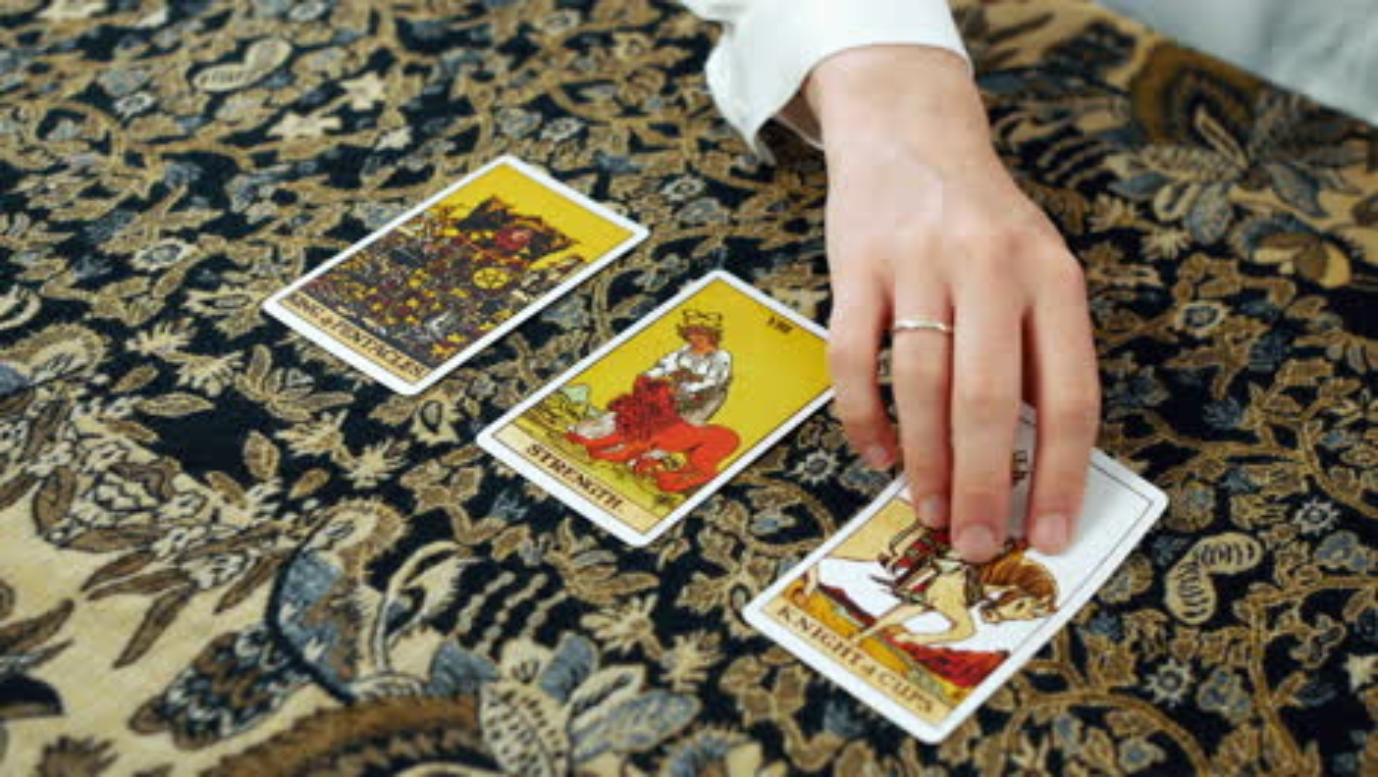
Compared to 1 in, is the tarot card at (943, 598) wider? yes
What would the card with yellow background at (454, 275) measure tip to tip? It comes to about 4.6 in.
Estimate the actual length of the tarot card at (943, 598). 4.8 in.
